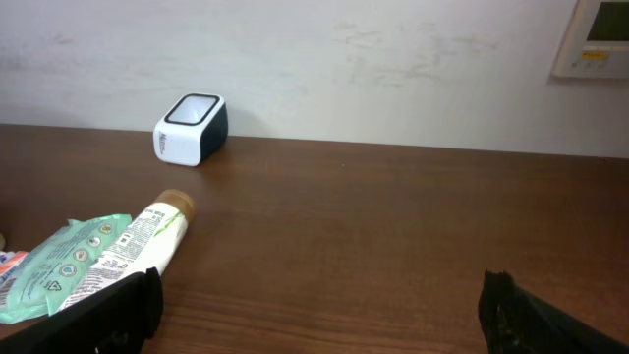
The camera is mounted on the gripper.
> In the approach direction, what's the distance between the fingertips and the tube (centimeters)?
17.1 cm
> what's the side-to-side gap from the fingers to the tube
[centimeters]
left: 16.3 cm
